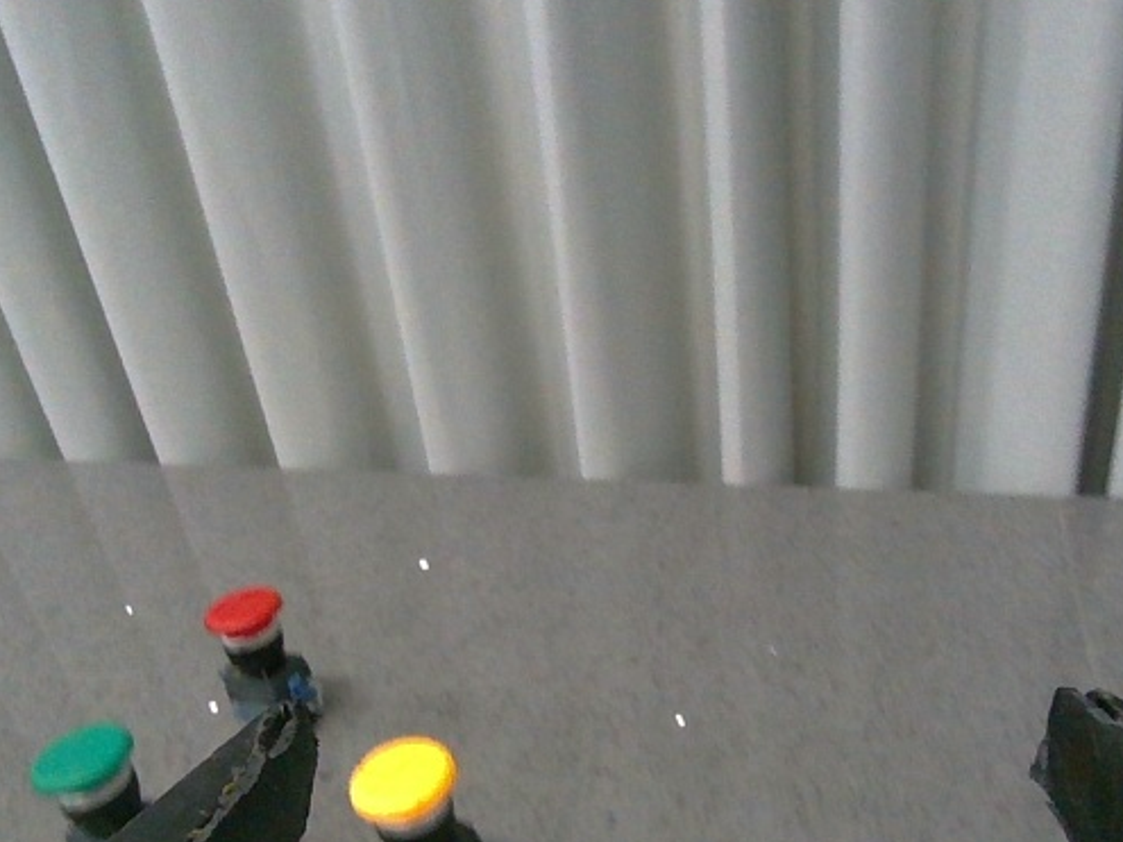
**Judging by the image, how wide do you think the yellow cap at (402, 781) is?**
About 34 mm

**how far is it the green button at (85, 759) to the red button at (241, 613)**
About 104 mm

